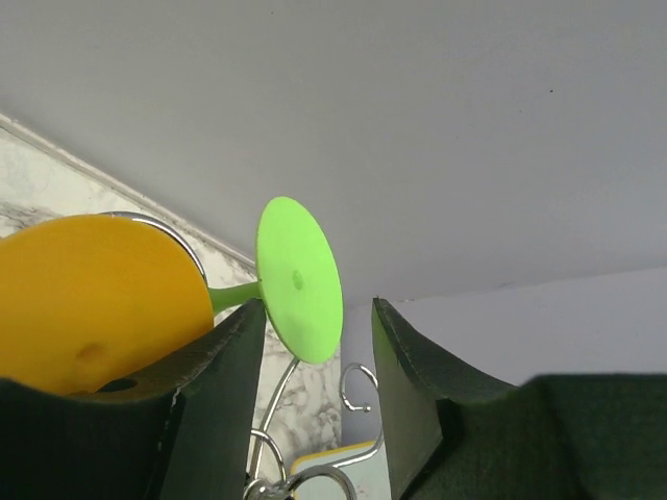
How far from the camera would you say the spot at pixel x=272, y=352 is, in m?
0.751 metres
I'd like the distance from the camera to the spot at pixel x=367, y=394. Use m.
0.977 metres
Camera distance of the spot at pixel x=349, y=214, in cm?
60.1 centimetres
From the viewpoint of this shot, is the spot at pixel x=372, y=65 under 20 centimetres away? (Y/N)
N
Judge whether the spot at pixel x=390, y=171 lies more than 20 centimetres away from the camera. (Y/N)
Y
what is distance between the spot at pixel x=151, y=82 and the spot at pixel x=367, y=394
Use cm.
81.7 centimetres
